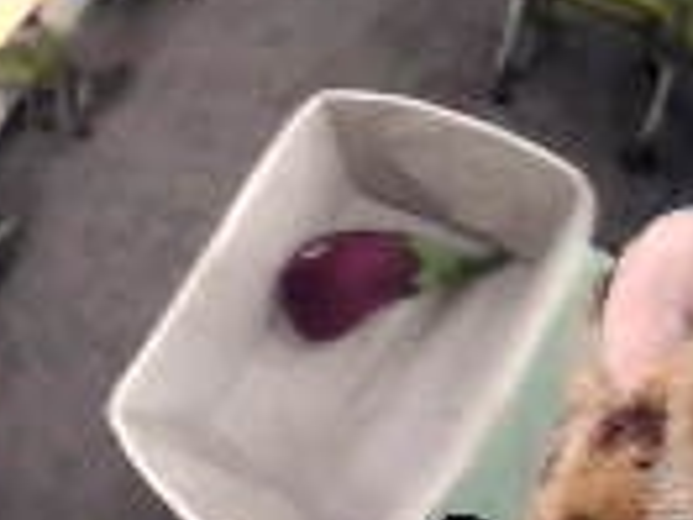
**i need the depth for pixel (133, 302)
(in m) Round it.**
1.5 metres

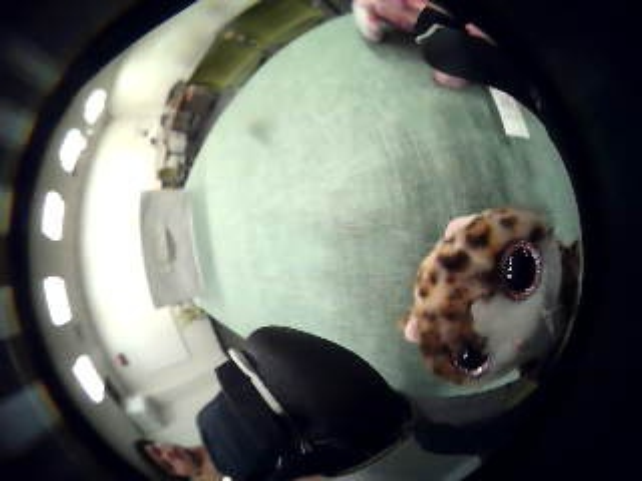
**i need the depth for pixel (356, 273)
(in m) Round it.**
0.1 metres

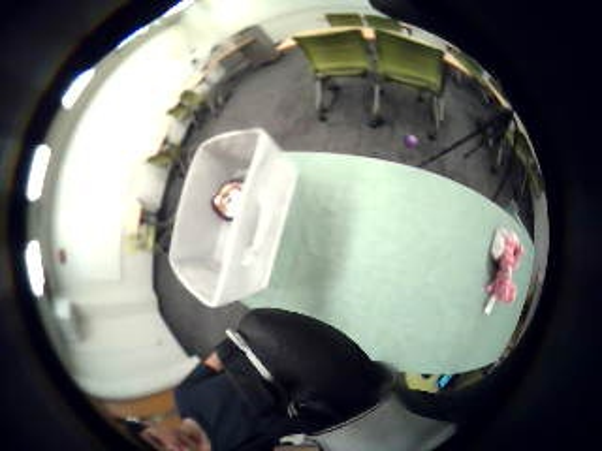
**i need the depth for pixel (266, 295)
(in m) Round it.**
0.4 metres

